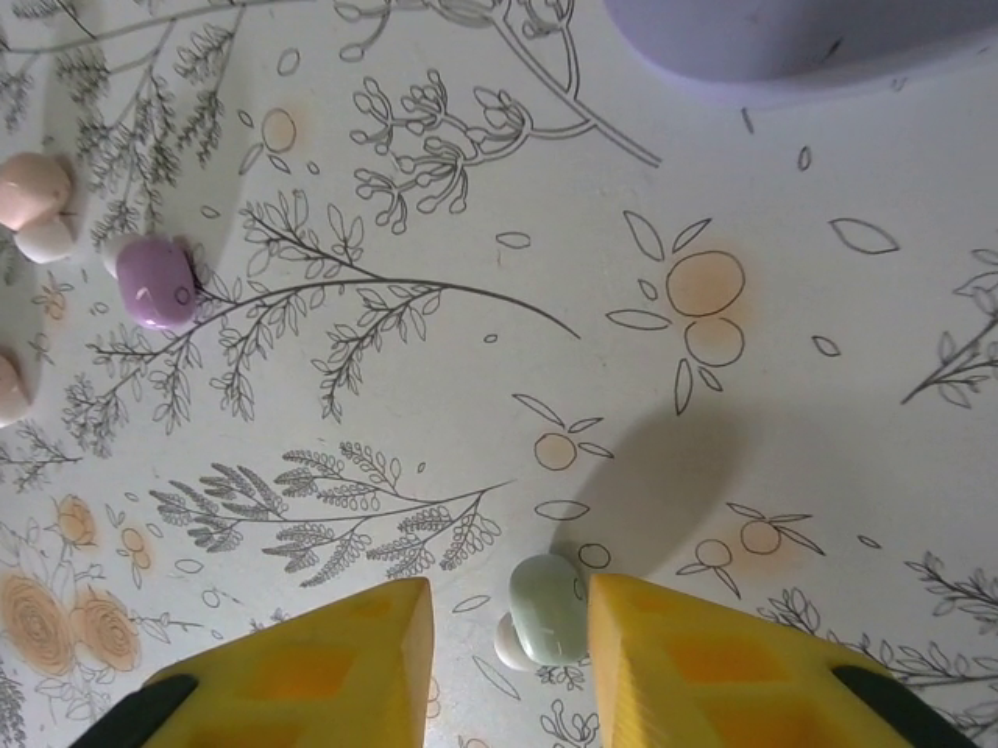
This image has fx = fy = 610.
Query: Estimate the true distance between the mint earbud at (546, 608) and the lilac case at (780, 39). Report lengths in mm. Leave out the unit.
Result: 100
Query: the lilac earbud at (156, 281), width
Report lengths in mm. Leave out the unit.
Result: 17
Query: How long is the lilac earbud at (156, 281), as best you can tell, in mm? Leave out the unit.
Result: 24
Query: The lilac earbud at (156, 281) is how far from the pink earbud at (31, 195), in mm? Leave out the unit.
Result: 45
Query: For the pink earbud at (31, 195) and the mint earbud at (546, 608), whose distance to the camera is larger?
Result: pink earbud
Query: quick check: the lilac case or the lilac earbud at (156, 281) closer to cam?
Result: lilac case
